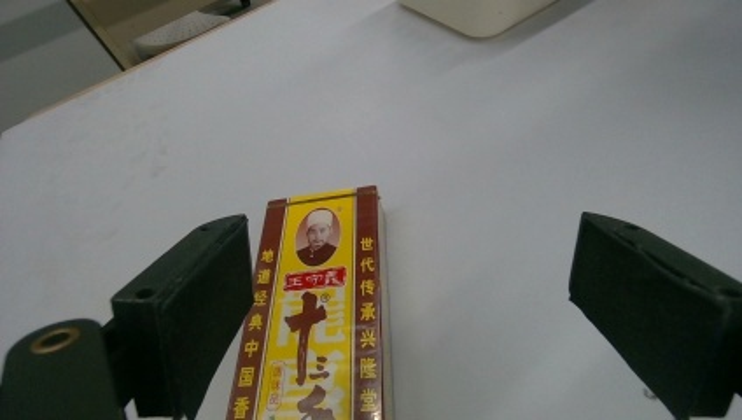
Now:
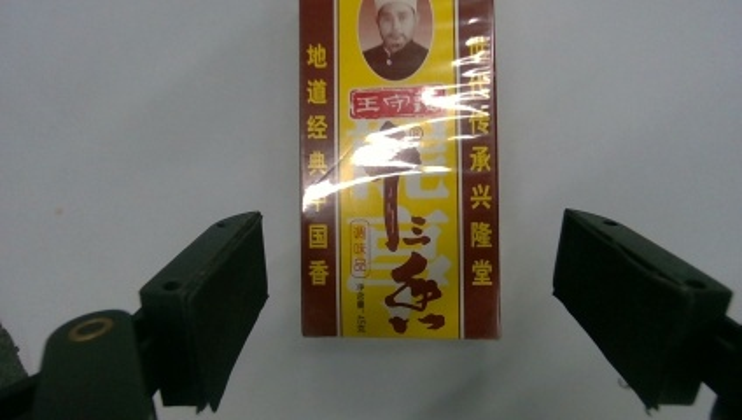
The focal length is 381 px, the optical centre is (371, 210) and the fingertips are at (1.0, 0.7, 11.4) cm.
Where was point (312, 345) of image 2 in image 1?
out of view
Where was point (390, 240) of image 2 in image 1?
[299, 376]
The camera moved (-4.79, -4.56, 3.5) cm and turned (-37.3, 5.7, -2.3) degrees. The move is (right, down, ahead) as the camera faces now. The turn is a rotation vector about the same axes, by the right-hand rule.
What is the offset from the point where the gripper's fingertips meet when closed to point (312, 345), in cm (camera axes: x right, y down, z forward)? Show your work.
In image 1: out of view, so can't triangulate
Depth ≈ 13.8 cm
Right of the camera = (x - centre x) * depth / focal length = (312 - 371) * 13.8 / 381 = -2.1 cm
Down from the camera = (y - centre y) * depth / focal length = (345 - 210) * 13.8 / 381 = 4.9 cm
Offset = (right, down, depth) - fingertips = (-2.1, 4.9, 13.8) - (1.0, 0.7, 11.4) = (-3.1, 4.2, 2.4) cm
Between the fingers? no
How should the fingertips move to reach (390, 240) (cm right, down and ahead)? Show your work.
In image 1: (299, 376)
Lens distortion: small
Without the rotation = (299, 376) rotated by (37.3, -5.7, 2.3) degrees = (261, 114)
Disparity in x = 261 - 390 = -129 px
Pixels from centre = 261 - 371 = -110 px
Depth = (focal length * move right - pixels from centre * move ahead) / disparity = (381 * (-4.79) - (-110) * 3.5) / (-129) = (-1824.99 - (-385)) / (-129) = -1439.99 / (-129) = 11.2 cm
Right of the camera = (x - centre x) * depth / focal length = (390 - 371) * 11.2 / 381 = 0.6 cm
Down from the camera = (y - centre y) * depth / focal length = (240 - 210) * 11.2 / 381 = 0.9 cm
Offset = (right, down, depth) - fingertips = (0.6, 0.9, 11.2) - (1.0, 0.7, 11.4) = (-0.4, 0.2, -0.2) cm
Between the fingers? yes
